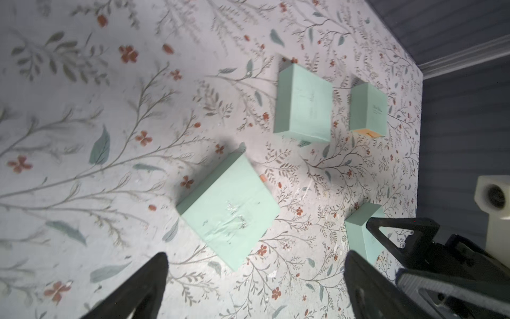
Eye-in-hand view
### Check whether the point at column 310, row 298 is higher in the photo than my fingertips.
No

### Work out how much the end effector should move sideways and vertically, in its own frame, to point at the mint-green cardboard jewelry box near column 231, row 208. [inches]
Left: 1.0 inches; down: 2.0 inches

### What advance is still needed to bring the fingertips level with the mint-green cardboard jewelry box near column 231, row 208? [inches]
Approximately 3.7 inches

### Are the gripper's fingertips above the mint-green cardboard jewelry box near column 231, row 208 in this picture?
No

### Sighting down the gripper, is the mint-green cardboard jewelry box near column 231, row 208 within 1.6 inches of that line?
No

